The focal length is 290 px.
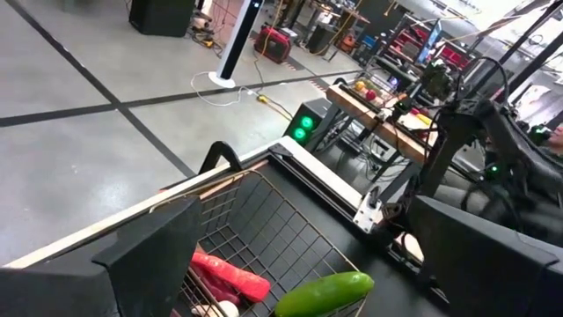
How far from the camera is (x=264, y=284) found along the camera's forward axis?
455 mm

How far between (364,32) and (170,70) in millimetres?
3734

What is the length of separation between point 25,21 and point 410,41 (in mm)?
3671

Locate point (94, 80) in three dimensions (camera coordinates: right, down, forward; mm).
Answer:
(-1391, -591, 2078)

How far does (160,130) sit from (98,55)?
1007 millimetres

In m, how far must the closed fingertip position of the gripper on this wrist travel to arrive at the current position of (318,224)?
0.60

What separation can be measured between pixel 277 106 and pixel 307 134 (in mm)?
993

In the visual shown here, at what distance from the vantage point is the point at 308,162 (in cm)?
86.1

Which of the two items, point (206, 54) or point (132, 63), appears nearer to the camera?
point (132, 63)

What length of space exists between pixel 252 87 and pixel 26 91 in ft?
6.54

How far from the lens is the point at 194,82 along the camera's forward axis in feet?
8.99

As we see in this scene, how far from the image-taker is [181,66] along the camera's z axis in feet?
9.40

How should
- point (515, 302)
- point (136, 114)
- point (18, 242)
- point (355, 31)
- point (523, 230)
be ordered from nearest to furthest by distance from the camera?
1. point (515, 302)
2. point (523, 230)
3. point (18, 242)
4. point (136, 114)
5. point (355, 31)

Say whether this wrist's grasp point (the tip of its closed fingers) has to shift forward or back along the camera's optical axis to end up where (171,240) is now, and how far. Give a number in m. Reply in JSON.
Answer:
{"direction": "back", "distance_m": 0.027}

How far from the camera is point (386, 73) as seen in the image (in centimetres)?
289.0

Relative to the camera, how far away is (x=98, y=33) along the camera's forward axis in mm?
2610

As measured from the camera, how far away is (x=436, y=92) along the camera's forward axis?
1485mm

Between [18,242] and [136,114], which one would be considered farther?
[136,114]

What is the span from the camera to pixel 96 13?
9.437 ft

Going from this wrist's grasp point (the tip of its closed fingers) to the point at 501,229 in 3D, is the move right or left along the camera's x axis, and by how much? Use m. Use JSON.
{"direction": "right", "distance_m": 0.048}

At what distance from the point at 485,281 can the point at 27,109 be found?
218.4 cm

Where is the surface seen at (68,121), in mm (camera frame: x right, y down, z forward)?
(-1282, -232, 1680)

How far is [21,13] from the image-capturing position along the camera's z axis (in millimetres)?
2290

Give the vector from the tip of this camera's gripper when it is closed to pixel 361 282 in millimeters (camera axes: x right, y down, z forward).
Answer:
(106, 160, 310)

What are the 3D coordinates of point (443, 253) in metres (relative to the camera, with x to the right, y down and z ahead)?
(0.050, 0.028, 0.087)

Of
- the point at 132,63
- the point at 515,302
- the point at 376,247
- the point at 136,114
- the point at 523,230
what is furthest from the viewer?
the point at 132,63
